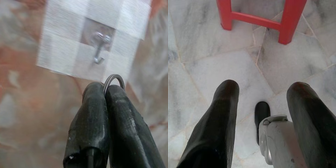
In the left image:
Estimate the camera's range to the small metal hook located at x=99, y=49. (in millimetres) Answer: 141
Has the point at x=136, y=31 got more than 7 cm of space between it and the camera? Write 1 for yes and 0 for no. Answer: 1
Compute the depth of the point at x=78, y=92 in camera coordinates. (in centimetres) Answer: 15.0
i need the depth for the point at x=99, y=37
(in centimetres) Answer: 13.8
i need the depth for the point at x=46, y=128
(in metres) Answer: 0.153
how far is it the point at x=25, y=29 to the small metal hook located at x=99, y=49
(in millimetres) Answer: 68
